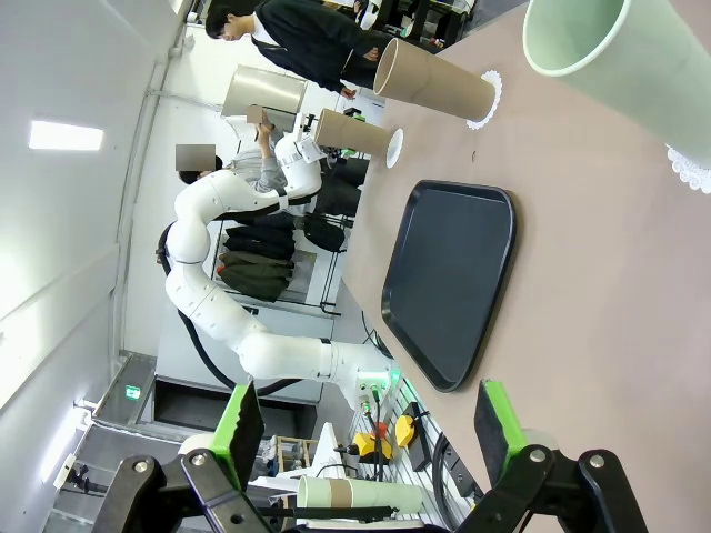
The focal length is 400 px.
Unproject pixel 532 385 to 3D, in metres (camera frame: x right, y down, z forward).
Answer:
(0.169, 0.105, 0.357)

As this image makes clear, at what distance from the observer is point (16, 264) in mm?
1937

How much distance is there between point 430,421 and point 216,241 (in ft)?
12.50

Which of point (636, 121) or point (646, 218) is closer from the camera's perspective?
point (636, 121)

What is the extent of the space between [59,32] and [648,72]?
9.466 feet

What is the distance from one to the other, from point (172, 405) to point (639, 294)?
5.84m

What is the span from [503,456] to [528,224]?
357 millimetres

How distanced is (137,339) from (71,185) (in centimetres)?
229.4

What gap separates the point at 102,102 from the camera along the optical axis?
256.9 cm

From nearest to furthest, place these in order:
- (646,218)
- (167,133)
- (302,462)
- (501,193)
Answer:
1. (646,218)
2. (501,193)
3. (302,462)
4. (167,133)

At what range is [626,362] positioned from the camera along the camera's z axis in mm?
258

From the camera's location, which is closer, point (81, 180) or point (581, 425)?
point (581, 425)

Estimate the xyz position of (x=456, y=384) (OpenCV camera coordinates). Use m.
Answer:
(0.116, 0.128, 0.461)

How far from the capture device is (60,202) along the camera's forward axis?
2.37 meters

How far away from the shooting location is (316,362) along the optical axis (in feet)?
3.20

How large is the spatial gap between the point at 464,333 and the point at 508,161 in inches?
8.72

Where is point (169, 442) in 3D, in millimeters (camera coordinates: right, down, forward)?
(-1745, 1523, 3246)

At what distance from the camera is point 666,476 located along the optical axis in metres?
0.19

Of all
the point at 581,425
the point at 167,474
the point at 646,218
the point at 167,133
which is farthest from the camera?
the point at 167,133

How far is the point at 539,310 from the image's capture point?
372mm

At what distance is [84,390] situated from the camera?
128.49 inches

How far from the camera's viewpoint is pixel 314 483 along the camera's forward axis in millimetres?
704
